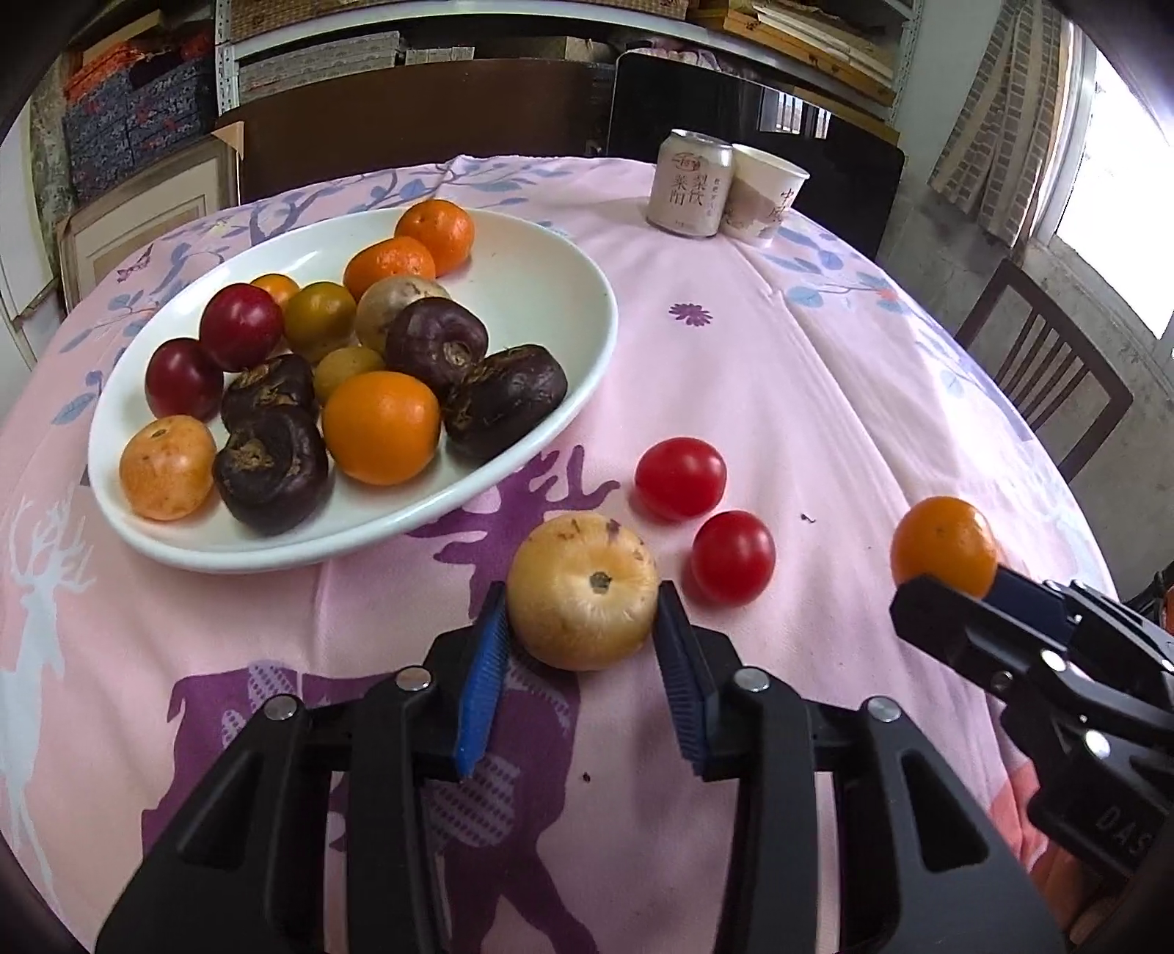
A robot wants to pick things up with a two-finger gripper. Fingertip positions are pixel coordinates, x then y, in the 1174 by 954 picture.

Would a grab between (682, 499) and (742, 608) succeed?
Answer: No

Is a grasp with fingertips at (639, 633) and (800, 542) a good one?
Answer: Yes

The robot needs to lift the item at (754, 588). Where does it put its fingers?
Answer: [[656, 611], [776, 537]]

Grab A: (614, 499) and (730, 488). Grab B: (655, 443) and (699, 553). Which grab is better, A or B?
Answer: A

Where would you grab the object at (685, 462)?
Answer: [[597, 542], [733, 449]]

